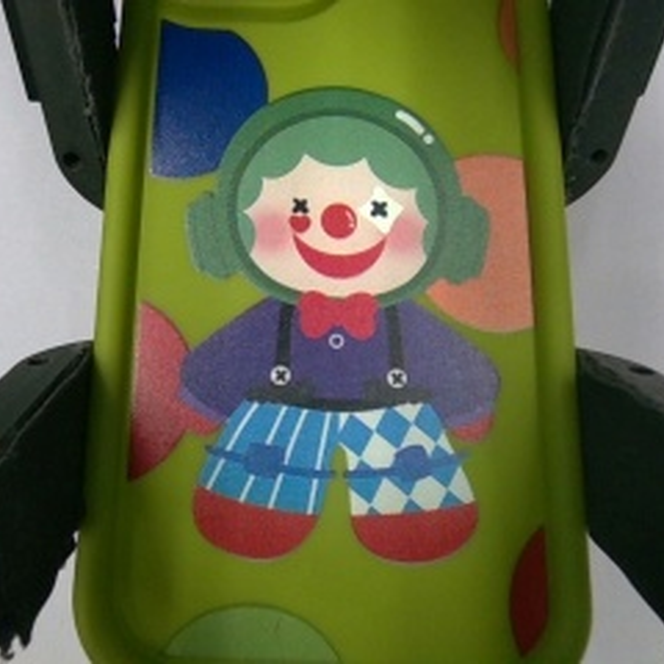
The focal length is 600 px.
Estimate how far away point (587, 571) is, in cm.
7.7
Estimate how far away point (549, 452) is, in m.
0.079
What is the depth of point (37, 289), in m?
0.171
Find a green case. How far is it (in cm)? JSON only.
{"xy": [336, 488], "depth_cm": 7.9}
